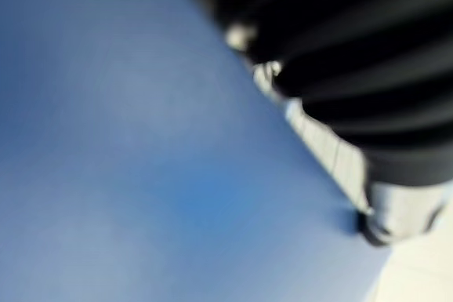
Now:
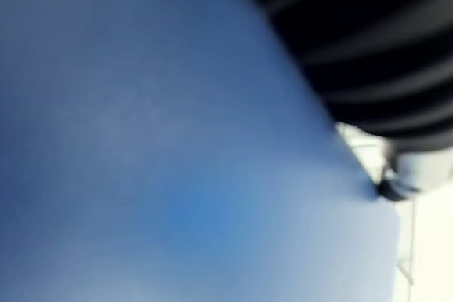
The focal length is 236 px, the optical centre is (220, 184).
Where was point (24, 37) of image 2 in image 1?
out of view
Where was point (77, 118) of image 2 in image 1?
out of view
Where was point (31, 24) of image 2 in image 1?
out of view
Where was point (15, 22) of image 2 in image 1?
out of view
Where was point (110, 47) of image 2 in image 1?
out of view
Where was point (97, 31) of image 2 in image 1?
out of view
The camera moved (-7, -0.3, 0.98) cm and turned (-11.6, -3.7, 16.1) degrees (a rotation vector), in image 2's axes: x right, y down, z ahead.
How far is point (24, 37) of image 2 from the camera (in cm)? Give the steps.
Match in image 1: out of view, so can't triangulate
Depth by eye ≈ 4.7 cm
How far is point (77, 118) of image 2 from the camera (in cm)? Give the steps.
Match in image 1: out of view, so can't triangulate
Depth by eye ≈ 5.7 cm
